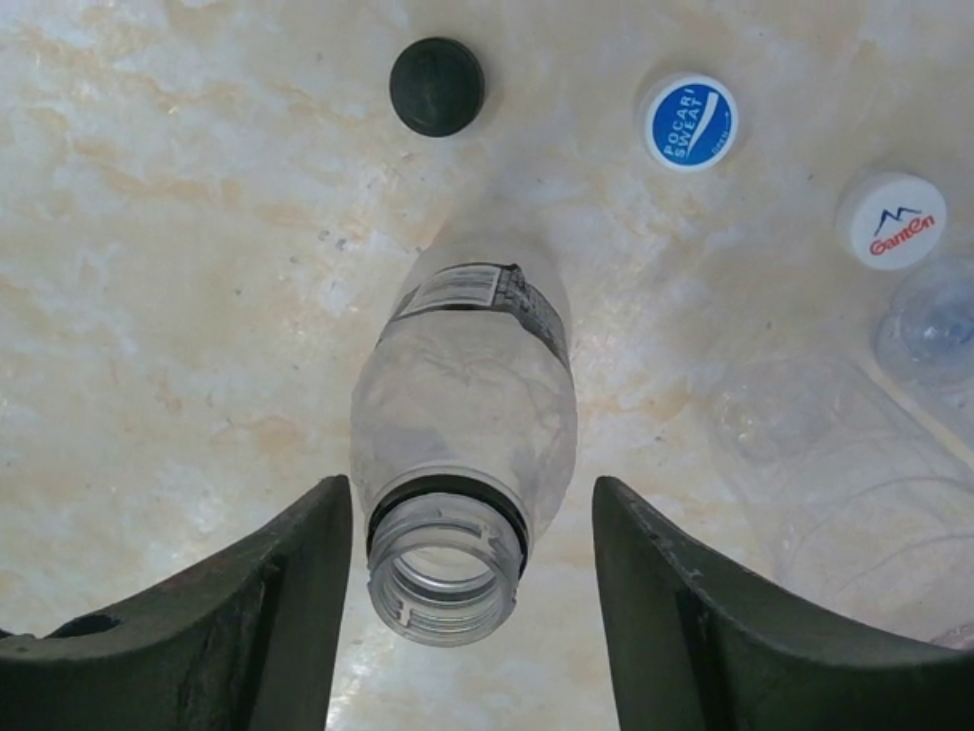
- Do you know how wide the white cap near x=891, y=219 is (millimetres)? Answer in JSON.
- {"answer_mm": 34}
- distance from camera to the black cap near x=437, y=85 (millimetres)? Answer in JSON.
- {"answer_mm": 215}
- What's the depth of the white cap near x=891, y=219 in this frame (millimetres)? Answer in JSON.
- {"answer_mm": 228}
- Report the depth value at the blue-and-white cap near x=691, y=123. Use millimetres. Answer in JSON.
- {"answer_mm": 215}
